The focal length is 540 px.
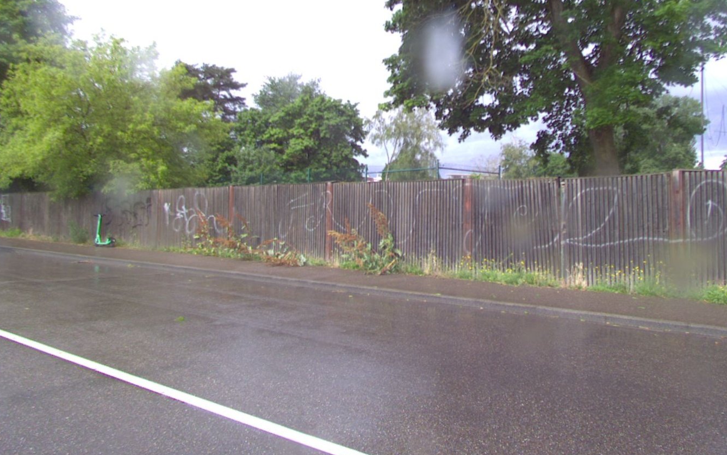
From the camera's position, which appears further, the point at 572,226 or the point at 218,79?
the point at 218,79

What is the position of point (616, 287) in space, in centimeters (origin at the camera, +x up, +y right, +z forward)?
(-103, 449, 951)

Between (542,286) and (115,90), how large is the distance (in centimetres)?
1719

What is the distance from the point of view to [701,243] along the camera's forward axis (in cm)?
879

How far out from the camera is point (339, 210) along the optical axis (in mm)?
13716

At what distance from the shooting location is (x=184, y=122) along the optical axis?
23.5 metres

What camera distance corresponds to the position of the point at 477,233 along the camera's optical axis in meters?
11.3

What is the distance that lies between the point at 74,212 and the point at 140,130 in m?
5.89

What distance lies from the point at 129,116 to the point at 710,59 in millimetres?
20824

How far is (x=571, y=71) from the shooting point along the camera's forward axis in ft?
60.8

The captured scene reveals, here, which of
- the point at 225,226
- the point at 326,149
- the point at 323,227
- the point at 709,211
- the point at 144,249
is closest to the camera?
the point at 709,211

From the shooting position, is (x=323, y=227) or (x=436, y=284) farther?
(x=323, y=227)

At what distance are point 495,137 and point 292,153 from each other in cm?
4798

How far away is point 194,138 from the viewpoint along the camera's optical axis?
23.6 metres

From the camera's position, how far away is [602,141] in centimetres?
1821

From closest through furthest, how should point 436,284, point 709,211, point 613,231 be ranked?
point 709,211 → point 613,231 → point 436,284

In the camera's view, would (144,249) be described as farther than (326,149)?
No

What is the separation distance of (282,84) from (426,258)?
68718 mm

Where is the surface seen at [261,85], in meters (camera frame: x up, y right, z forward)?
(19.27, -14.07, 74.95)

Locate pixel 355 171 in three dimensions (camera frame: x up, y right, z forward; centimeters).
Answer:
(727, -91, 7197)

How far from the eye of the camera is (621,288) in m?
9.49

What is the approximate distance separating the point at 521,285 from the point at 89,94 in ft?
55.1

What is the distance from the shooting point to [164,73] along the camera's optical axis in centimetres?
2252
